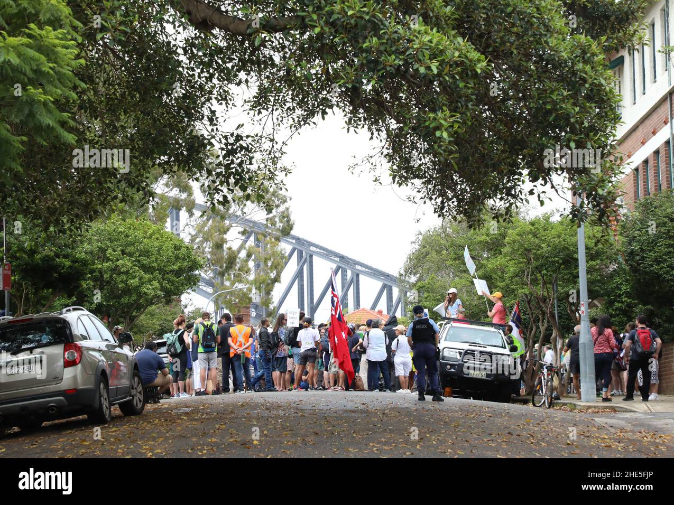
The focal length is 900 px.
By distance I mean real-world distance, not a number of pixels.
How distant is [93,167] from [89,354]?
4709 mm

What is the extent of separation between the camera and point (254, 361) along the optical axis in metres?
24.0

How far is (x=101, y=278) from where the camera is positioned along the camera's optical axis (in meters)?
43.0

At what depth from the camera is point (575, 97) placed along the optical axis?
42.4 ft

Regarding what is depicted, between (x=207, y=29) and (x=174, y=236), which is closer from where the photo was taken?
(x=207, y=29)

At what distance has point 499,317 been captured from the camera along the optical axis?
70.6ft

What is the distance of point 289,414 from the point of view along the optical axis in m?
13.1

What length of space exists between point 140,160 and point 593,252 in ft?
62.4

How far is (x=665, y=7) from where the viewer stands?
27.6m

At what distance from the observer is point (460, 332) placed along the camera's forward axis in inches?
845

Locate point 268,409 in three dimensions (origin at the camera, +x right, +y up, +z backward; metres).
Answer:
(-1.07, -2.45, -14.08)

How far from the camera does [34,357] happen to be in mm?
11807

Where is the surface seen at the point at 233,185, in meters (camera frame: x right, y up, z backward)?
(-1.82, 1.18, -16.00)

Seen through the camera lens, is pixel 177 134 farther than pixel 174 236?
No

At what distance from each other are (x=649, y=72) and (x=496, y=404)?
16.7 m

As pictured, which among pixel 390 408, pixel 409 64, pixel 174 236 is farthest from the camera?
pixel 174 236

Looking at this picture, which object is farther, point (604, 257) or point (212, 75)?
point (604, 257)

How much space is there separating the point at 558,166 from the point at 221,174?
18.7 ft

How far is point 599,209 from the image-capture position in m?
13.1

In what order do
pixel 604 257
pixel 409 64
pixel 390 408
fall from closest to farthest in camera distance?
pixel 409 64 < pixel 390 408 < pixel 604 257

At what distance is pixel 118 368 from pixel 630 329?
12.1 m

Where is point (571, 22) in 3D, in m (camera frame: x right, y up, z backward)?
(3.86, 3.78, -14.89)

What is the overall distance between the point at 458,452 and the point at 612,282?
21.5 metres
